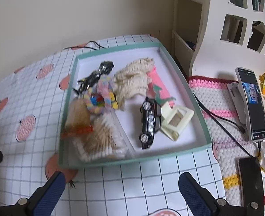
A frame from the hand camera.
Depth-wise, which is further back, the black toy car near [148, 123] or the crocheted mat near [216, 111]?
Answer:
the crocheted mat
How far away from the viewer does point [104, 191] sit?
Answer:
166 mm
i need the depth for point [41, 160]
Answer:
195 mm
